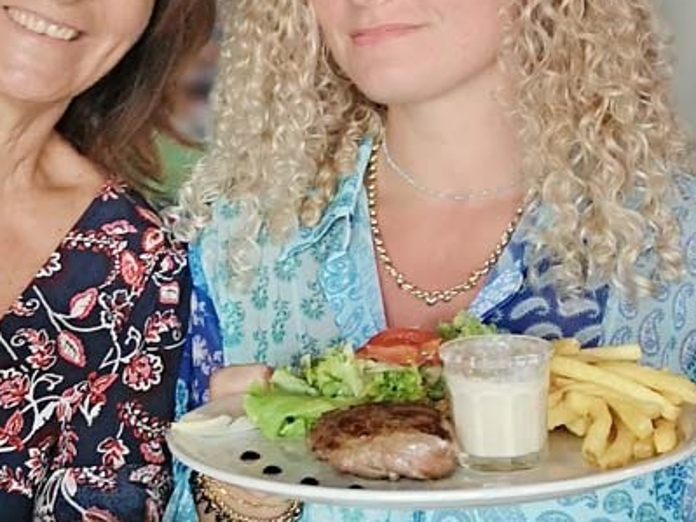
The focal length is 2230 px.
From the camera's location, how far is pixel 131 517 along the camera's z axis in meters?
2.30

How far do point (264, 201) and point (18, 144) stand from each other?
1.17ft

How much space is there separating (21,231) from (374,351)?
53 centimetres

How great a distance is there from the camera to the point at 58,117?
2.44 meters

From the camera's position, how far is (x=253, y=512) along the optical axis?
211cm

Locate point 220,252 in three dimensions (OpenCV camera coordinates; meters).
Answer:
(-0.13, -0.01, 2.25)

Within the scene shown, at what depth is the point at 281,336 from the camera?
220 centimetres

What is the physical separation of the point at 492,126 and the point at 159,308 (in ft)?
1.41

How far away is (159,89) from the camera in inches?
99.3

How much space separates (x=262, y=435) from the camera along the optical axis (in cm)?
195

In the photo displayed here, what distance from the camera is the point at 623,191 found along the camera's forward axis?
210 cm

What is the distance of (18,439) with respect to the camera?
2.29m

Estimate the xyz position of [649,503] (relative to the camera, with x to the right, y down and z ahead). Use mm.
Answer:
(278, 225, 2094)

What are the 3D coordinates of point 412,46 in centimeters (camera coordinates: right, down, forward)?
(6, -19, 201)

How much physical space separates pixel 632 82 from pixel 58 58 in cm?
58

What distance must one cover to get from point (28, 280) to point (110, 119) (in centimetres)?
27

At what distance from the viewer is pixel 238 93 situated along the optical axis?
88.9 inches

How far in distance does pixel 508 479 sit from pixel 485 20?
466 mm
